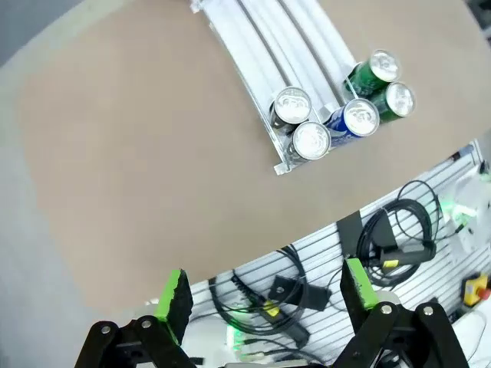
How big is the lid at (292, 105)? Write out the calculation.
Physical size ~ 5.0 cm
Edge pixels: (274, 105), (311, 105)
Apparent size = 311 - 274 = 37 px
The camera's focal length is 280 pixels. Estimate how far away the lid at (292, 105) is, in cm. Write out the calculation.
Depth = focal length * physical size / apparent size = 280 * 5.0 / 37 = 37.8 cm
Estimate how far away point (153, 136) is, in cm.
48.4
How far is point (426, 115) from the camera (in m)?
0.476
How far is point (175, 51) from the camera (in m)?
0.473
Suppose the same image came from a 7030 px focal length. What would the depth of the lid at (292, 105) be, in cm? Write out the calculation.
Depth = focal length * physical size / apparent size = 7030 * 5.0 / 37 = 950.0 cm
